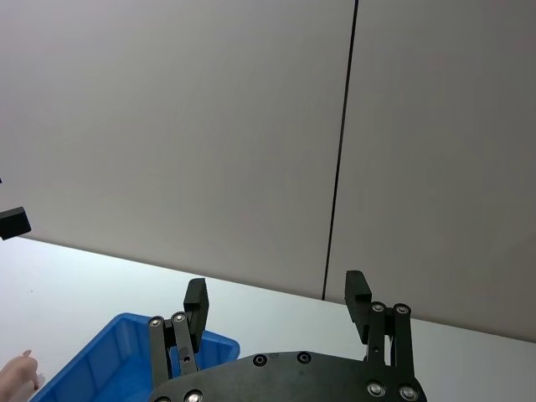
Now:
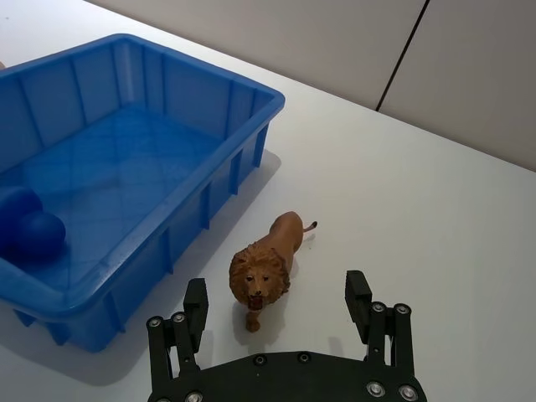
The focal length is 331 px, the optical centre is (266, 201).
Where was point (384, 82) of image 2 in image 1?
[321, 278]
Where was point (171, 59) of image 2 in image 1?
hidden
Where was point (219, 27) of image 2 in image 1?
[190, 257]
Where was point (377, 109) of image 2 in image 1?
[323, 298]
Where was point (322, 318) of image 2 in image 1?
out of view
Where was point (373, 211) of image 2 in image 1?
out of view
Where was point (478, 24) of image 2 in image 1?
[368, 237]
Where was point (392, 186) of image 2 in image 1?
hidden
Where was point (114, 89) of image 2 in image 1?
[116, 354]
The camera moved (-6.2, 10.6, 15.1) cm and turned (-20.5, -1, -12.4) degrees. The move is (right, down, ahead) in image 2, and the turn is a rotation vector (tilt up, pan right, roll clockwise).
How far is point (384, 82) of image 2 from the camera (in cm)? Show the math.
Same point in image 1: (321, 278)
Lens distortion: small
Without the rotation = (321, 278) rotated by (20.5, 1, 12.4) degrees = (321, 169)
Disparity in y = 169 − 82 = 87 px
Pixels from centre = 169 − 201 = -32 px
Depth = (focal length × move down − pixels from centre × move ahead) ÷ disparity = (331 × 10.6 − (-32) × 15.1) ÷ 87 = (3508.6 − (-483.2)) ÷ 87 = 3991.8 ÷ 87 = 45.9 cm
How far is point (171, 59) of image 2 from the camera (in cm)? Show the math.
Same point in image 1: hidden, so can't triangulate
Estimated depth ≈ 30.5 cm
